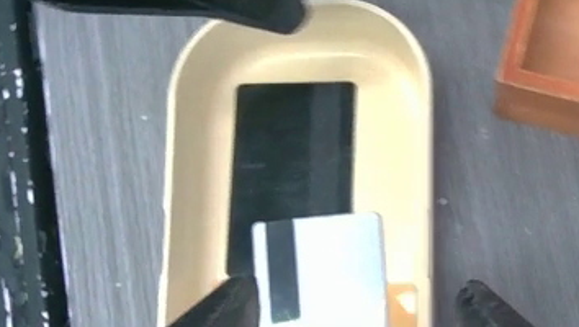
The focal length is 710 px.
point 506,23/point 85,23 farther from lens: Point 85,23.
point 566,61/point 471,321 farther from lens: Point 566,61.
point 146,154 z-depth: 33 centimeters.
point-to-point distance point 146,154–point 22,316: 9 centimeters.
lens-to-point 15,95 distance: 35 centimeters.
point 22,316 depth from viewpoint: 33 centimeters.
